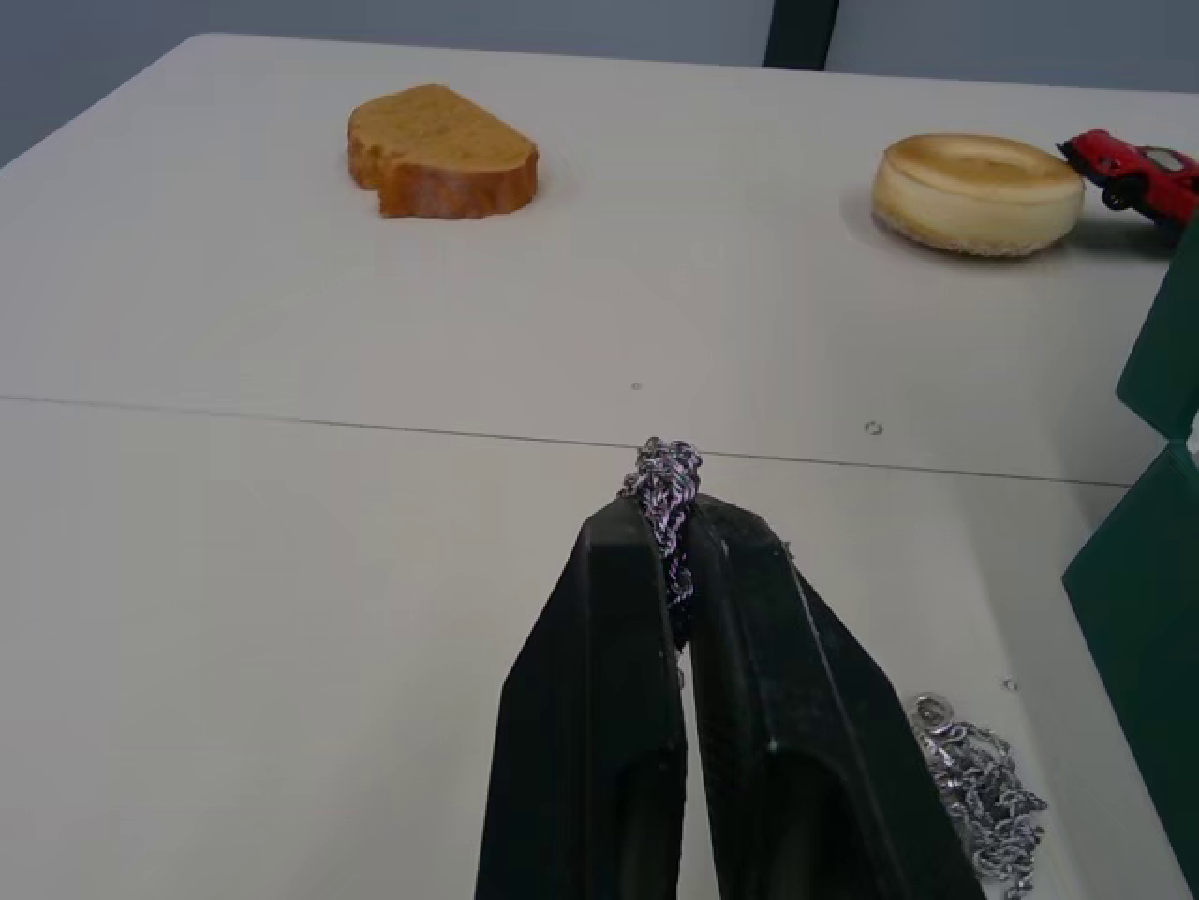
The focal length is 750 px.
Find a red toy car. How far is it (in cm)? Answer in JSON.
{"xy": [1130, 171], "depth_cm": 32.5}
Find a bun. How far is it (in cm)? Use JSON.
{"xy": [976, 190], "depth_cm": 32.4}
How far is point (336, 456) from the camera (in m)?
0.25
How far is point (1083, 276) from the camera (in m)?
0.34
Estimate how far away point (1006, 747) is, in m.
0.18
